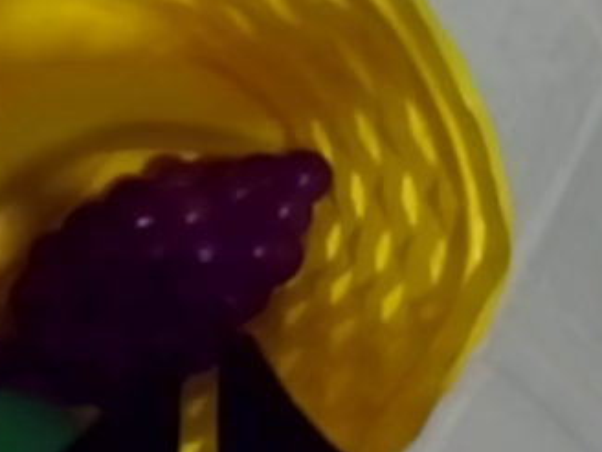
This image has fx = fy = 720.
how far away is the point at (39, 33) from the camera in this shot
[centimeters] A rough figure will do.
About 21 cm.
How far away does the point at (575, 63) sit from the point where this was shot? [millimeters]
332 mm.
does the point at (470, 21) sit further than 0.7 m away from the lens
No.
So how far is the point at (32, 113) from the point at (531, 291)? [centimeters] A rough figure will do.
The distance is about 23 cm.
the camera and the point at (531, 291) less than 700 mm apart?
Yes.
